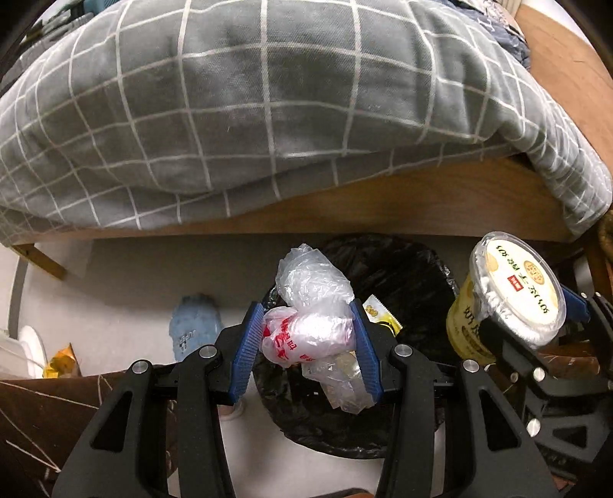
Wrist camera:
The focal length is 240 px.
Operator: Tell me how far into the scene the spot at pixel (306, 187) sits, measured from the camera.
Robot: 0.188 m
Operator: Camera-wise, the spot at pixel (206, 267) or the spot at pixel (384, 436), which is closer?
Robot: The spot at pixel (384, 436)
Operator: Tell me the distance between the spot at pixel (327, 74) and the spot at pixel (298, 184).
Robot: 0.096 m
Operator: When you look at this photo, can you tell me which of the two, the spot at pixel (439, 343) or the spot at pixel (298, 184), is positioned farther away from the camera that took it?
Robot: The spot at pixel (439, 343)
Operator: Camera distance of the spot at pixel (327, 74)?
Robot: 0.099 m
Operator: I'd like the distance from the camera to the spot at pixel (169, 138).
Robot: 0.126 m
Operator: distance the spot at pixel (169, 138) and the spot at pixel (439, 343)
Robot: 0.392 m
